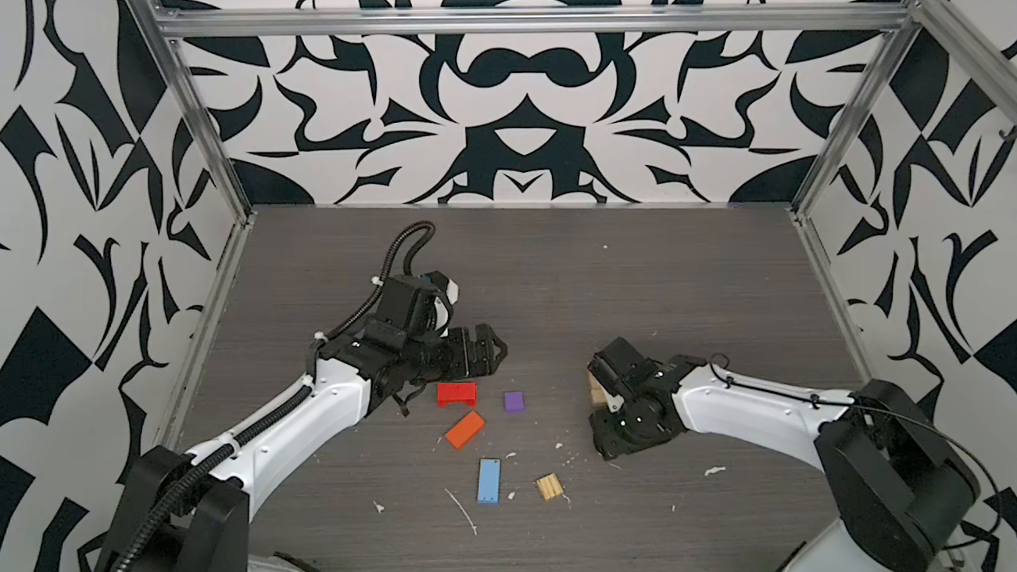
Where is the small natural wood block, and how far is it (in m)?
(551, 487), 0.859 m
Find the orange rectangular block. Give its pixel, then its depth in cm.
(470, 424), 92.4 cm
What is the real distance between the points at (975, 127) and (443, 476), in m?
0.914
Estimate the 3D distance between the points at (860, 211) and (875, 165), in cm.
8.5
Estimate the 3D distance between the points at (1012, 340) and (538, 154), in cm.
78.7
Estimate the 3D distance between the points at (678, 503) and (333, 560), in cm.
49.4
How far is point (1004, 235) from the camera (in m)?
0.787
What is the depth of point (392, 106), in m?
1.104
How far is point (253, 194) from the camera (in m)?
1.263
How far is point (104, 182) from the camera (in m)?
0.856
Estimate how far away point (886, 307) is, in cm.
101.9
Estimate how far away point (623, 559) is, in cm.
81.2
